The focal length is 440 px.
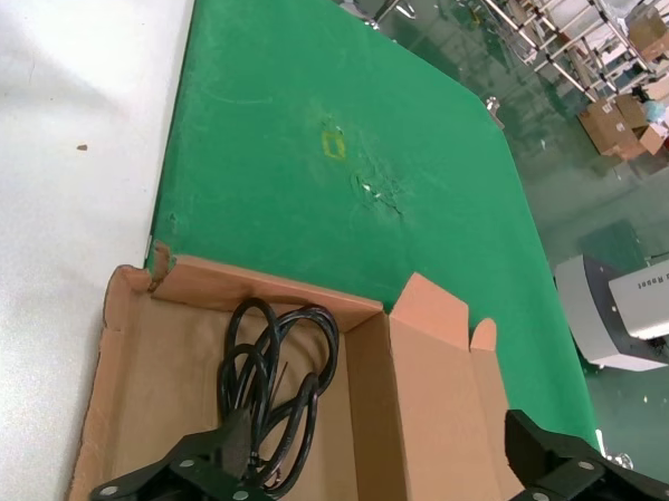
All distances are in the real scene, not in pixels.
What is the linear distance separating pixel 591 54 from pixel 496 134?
517.8 centimetres

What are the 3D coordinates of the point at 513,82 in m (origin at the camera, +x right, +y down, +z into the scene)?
(1.586, -1.499, 3.817)

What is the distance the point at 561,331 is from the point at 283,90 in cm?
51.0

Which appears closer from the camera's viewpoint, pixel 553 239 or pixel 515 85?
pixel 553 239

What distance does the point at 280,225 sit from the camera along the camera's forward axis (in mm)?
407

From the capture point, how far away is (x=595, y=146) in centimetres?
442.3

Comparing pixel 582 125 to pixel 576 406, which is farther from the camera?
pixel 582 125

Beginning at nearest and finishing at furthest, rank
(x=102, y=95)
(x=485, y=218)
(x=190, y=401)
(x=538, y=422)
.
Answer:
(x=190, y=401) → (x=102, y=95) → (x=538, y=422) → (x=485, y=218)

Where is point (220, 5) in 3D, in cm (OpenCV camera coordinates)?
(-12.9, -27.7, 49.2)

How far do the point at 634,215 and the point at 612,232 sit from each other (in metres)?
0.80

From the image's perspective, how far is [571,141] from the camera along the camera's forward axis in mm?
4010

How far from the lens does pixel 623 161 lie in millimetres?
4707

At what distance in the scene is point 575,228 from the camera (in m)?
3.17

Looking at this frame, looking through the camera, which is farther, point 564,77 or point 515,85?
point 564,77

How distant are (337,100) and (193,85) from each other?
19.6 centimetres

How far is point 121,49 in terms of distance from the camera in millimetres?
394

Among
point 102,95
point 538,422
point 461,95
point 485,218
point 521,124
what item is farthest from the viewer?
point 521,124

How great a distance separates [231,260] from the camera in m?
0.36

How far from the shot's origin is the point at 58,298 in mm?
279

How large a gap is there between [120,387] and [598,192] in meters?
4.36

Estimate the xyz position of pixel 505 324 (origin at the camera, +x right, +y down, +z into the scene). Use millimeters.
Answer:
(223, 96, 563)

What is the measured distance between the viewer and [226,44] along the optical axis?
46.9 centimetres

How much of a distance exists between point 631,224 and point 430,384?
14.407 ft
